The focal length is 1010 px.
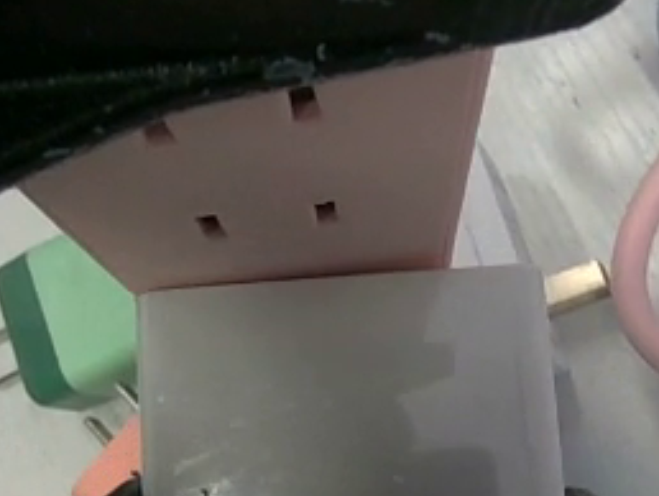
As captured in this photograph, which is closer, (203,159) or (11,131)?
(11,131)

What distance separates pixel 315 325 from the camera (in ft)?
0.410

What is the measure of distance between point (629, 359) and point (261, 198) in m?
0.155

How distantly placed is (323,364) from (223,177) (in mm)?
38

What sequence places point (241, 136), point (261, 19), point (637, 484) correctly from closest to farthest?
point (261, 19) → point (241, 136) → point (637, 484)

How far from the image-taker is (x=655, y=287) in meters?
0.231

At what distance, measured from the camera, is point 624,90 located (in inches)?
9.61

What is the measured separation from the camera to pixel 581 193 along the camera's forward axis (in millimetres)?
242

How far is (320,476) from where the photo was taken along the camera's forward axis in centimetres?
12.1

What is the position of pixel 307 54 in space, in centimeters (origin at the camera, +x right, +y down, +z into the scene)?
(-0.1, -1.0, 5.6)

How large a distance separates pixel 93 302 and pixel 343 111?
0.606 ft

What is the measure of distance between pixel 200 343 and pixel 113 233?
0.081 ft

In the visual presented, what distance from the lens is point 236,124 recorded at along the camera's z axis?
0.270 feet

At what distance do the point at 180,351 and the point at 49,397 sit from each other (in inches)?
5.64

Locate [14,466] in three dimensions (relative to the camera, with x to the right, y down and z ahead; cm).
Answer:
(-9.0, 6.2, 28.4)

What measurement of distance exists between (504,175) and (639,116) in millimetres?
35

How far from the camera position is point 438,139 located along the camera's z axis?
0.089 m

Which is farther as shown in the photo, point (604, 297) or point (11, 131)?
point (604, 297)

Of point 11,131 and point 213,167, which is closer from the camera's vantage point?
point 11,131

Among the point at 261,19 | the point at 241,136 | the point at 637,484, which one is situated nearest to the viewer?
the point at 261,19

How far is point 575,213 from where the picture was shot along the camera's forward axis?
0.794 ft

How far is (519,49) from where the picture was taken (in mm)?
256

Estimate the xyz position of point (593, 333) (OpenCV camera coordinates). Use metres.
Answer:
(0.062, 0.020, 0.234)
